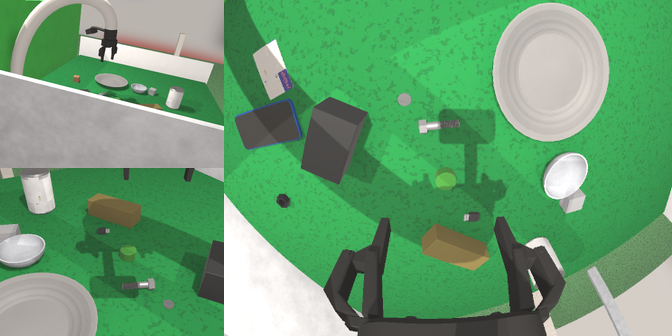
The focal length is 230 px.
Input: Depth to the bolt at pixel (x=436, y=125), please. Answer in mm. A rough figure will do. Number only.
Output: 315
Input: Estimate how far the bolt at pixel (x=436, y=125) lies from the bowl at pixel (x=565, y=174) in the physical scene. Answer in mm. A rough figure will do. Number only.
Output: 272
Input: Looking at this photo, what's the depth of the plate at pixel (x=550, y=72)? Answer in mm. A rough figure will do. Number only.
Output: 300
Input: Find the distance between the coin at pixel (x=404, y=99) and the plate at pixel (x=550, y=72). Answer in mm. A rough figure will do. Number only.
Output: 226
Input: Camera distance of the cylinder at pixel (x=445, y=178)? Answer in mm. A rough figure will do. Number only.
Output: 356
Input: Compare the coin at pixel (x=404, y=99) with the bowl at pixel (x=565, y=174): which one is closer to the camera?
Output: coin
